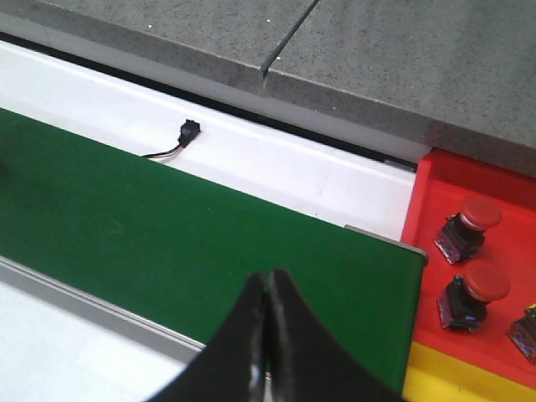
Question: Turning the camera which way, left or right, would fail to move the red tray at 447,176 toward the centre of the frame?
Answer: left

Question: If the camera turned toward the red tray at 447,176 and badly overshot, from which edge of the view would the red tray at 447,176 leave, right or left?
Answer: left

